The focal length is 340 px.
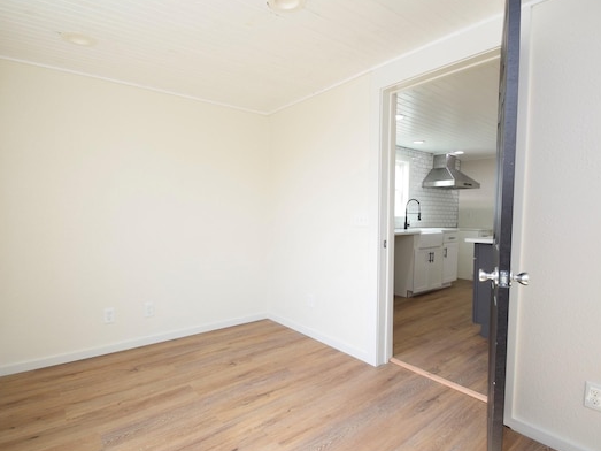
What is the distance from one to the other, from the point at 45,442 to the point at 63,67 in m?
2.51

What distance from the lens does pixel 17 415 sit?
1986 mm

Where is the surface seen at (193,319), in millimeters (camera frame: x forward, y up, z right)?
(3310, -926, -1053)

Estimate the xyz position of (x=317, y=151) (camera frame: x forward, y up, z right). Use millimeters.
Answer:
(3129, 685, 160)

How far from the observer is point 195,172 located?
328 centimetres

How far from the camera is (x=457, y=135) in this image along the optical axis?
460 cm

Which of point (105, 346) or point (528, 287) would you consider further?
point (105, 346)

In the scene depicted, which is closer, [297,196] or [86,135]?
[86,135]

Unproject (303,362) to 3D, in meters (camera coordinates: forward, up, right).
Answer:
(2.68, -1.10, 0.03)

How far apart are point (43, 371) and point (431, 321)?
3.58 meters

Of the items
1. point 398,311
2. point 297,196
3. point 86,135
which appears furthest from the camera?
point 398,311

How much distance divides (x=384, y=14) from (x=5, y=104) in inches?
104

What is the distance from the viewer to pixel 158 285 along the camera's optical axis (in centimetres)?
309

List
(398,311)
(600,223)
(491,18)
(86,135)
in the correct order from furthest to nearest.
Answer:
1. (398,311)
2. (86,135)
3. (491,18)
4. (600,223)

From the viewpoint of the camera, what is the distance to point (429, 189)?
604cm

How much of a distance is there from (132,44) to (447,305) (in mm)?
4269

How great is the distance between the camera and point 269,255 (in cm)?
380

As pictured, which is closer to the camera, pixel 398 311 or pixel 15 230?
pixel 15 230

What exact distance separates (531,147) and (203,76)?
2341mm

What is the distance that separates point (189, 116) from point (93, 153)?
89 cm

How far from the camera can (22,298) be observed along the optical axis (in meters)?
2.50

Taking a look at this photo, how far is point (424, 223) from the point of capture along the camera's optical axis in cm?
600

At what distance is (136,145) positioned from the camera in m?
2.95
